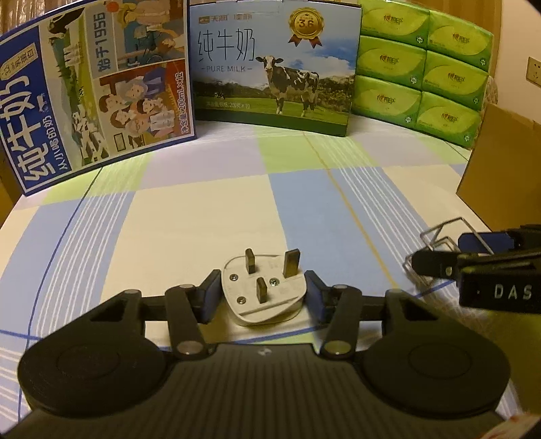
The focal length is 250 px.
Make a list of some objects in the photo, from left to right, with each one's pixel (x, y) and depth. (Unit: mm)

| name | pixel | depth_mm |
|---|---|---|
| blue milk carton box | [290, 64] | 300 |
| green milk carton box | [397, 104] | 388 |
| green milk carton box | [401, 63] | 337 |
| metal wire frame | [430, 237] | 202 |
| green milk carton box | [443, 118] | 358 |

